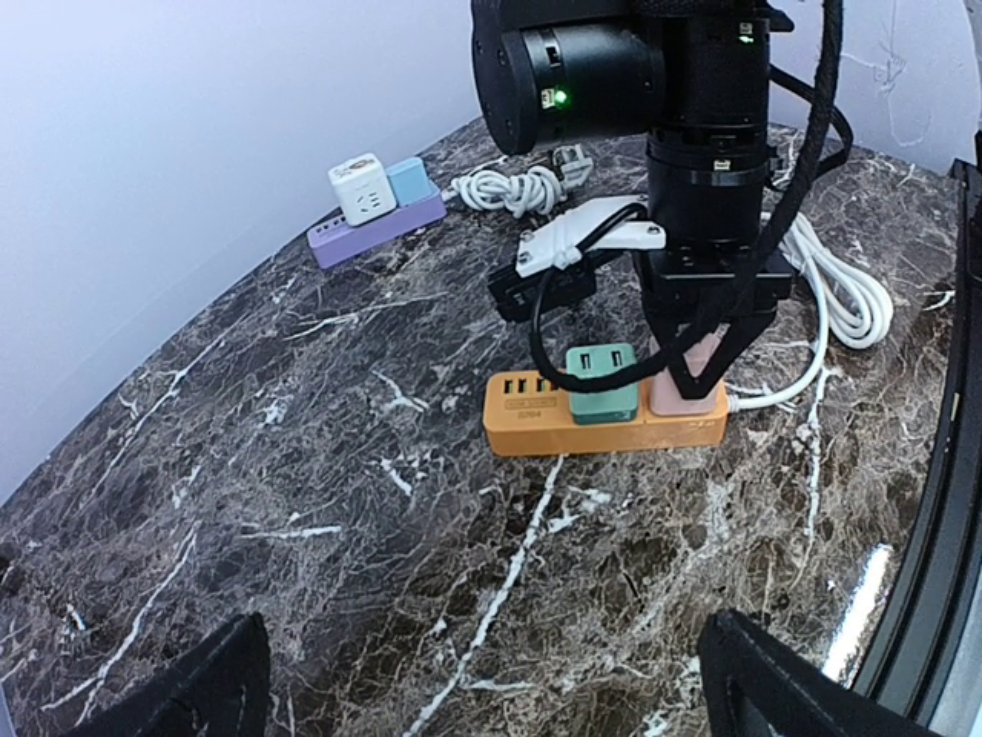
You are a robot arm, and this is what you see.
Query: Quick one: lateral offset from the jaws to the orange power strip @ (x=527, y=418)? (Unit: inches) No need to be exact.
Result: 1 to the right
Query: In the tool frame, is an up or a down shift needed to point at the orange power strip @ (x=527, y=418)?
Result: down
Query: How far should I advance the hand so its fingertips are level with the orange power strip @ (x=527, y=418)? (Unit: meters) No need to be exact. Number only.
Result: 0.23
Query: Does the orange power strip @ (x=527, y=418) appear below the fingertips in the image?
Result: no
